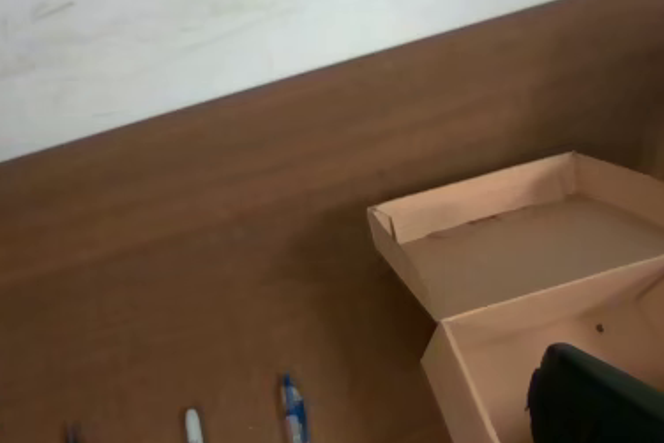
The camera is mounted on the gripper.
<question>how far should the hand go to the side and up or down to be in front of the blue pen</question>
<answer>2.2 cm to the right / 29.3 cm down</answer>
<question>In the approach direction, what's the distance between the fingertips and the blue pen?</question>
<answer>26.6 cm</answer>
